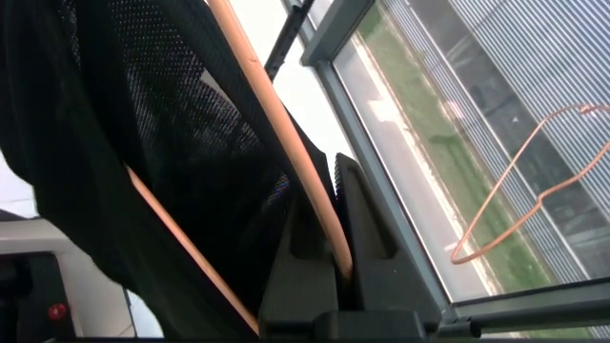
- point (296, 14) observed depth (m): 0.722
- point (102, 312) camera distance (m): 0.654
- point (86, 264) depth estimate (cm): 65.0
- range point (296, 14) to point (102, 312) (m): 0.794
